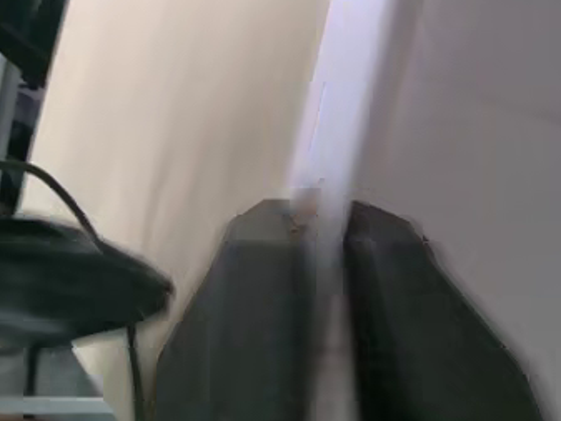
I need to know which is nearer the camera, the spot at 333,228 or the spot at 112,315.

Pretty sure it's the spot at 333,228.

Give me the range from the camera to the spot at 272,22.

That's 31.3 cm.

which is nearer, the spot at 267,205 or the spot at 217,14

The spot at 267,205 is closer to the camera.

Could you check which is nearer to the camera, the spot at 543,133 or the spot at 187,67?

The spot at 543,133.

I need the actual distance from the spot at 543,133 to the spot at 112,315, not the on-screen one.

Straight line: 9.6 cm.

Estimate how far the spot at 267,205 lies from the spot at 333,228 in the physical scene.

Roughly 1.1 cm in a straight line.

